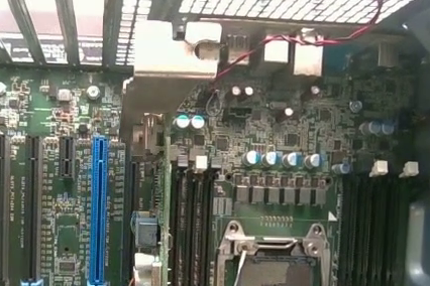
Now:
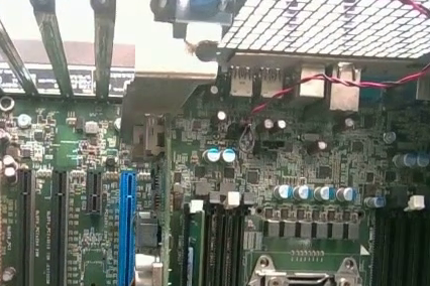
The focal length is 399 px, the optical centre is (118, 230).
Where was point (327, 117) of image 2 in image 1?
[295, 86]
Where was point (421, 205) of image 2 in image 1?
[384, 170]
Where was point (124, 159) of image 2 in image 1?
[97, 126]
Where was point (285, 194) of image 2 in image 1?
[253, 160]
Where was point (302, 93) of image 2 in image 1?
[266, 58]
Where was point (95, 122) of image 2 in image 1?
[68, 90]
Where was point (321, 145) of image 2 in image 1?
[287, 112]
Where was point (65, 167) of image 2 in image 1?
[38, 133]
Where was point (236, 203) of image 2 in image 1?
[204, 167]
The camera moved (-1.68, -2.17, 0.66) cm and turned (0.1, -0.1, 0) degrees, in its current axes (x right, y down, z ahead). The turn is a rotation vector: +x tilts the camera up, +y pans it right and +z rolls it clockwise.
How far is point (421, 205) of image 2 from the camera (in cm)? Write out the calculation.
In image 1: (384, 170)
Lens distortion: too large to triangulate
Depth ≈ 23.8 cm
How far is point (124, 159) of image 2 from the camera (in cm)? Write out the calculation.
In image 1: (97, 126)
Lens distortion: small
Corrected for the turn = (97, 126) rotated by (-0.1, 0.1, 0) degrees = (98, 127)
Parallax in y = 127 − 159 = -32 px
Pixels from centre = 127 − 230 = -103 px
Depth = (focal length × move down − pixels from centre × move ahead) / parallax = (399 × (-2.17) − (-103) × 0.66) / (-32) = (-865.83 − (-67.98)) / (-32) = -797.85 / (-32) = 24.9 cm
